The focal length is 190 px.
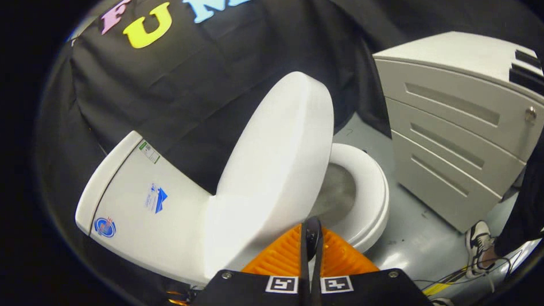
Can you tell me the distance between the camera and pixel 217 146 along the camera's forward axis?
104.9 centimetres

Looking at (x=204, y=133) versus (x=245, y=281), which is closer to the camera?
(x=245, y=281)

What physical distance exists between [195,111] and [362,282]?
103.0 centimetres

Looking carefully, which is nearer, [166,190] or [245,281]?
[245,281]

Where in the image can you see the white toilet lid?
[276, 159]

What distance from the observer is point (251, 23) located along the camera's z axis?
0.759m

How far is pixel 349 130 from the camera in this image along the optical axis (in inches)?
40.80

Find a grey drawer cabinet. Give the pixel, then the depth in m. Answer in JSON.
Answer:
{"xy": [457, 124], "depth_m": 0.203}

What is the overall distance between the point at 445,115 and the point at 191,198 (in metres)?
0.564

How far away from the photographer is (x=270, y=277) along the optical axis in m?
0.071

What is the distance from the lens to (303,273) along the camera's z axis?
0.078 meters

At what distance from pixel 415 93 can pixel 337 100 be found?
847 mm

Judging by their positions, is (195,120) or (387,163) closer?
(387,163)

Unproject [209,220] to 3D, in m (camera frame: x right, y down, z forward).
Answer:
(-0.142, 0.164, 0.372)

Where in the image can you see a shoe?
(479, 245)

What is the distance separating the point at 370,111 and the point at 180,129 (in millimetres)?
1111

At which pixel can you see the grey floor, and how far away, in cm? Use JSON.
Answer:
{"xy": [417, 233], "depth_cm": 42.0}

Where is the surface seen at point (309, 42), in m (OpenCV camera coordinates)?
(0.171, -0.700, 0.860)

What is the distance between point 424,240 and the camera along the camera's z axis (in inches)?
15.22

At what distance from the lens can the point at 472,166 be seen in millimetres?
202

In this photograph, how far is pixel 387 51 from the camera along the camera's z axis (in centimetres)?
28.9

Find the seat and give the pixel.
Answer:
(371, 199)

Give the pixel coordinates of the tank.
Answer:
[142, 205]
